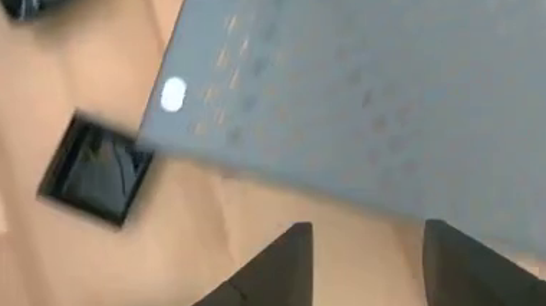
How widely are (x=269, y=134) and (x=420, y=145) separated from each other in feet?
0.20

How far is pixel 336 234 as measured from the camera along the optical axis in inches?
12.43

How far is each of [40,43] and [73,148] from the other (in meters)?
0.09

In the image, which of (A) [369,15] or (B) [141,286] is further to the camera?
(B) [141,286]

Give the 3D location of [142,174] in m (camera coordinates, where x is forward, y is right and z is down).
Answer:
(0.324, -0.086, 0.015)

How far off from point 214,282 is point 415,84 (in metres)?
0.20

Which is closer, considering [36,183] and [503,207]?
[503,207]

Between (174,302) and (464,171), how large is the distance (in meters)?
0.22

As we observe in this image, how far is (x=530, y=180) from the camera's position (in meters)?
0.18

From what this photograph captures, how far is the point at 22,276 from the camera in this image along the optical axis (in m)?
0.33

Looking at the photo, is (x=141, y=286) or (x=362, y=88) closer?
(x=362, y=88)

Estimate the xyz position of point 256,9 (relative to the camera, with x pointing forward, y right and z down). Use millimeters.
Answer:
(198, -6, -60)

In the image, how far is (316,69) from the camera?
0.631ft

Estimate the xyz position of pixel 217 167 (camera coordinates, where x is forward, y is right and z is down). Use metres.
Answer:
(0.194, -0.022, 0.006)

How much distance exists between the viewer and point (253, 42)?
19.6 cm

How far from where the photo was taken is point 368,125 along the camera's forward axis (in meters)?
0.19

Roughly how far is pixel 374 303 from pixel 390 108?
170 mm

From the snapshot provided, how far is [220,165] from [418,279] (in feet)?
0.60

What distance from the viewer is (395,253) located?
12.22 inches

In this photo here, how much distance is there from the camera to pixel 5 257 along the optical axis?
13.13 inches

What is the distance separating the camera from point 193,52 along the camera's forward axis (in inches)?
7.78
